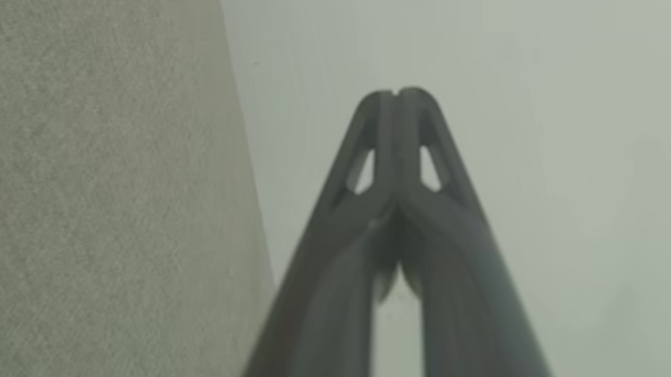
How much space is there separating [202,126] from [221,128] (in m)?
0.03

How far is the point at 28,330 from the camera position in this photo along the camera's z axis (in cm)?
24.3

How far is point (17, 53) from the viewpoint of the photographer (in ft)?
0.72

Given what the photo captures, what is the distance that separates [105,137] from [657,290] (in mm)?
880

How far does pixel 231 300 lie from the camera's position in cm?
46.4

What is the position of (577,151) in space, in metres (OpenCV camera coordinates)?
(0.300, -0.042, 0.756)

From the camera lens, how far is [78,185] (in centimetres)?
26.4

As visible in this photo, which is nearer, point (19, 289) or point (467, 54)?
point (19, 289)

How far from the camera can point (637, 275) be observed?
90.2 cm

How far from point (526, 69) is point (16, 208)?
0.57 meters

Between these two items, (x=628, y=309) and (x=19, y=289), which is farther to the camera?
(x=628, y=309)

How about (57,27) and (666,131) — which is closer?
(57,27)

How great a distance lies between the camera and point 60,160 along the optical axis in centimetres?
25.1

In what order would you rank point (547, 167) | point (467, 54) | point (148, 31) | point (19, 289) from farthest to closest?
point (547, 167) → point (467, 54) → point (148, 31) → point (19, 289)

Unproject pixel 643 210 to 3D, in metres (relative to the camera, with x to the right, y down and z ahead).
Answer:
(0.412, 0.034, 0.816)

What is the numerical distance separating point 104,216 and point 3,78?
3.43 inches

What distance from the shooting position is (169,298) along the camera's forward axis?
0.36 meters

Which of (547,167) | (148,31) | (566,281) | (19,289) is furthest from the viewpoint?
(566,281)

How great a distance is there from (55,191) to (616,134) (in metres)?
0.66

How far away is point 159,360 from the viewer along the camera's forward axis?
1.156ft

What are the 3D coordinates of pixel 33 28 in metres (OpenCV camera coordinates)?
(-0.106, -0.056, 0.227)

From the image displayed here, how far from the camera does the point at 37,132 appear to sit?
0.23m

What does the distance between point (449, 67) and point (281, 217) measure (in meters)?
0.33
